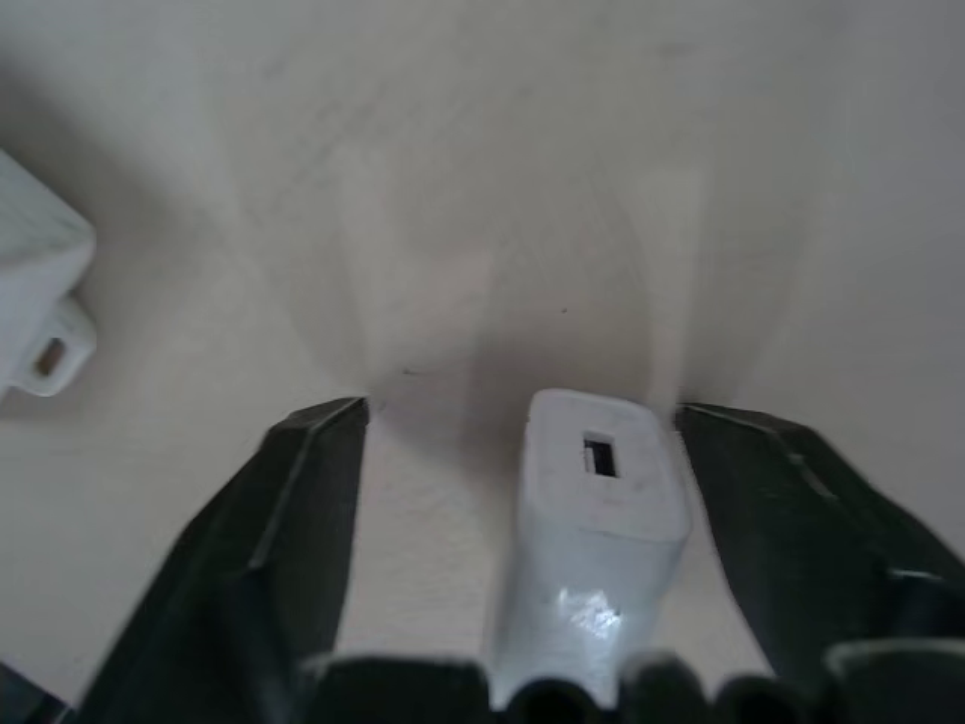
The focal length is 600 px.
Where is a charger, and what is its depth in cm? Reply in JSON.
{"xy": [597, 521], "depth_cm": 8.1}
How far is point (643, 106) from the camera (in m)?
0.083
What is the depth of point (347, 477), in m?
0.087
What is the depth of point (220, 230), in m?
0.098
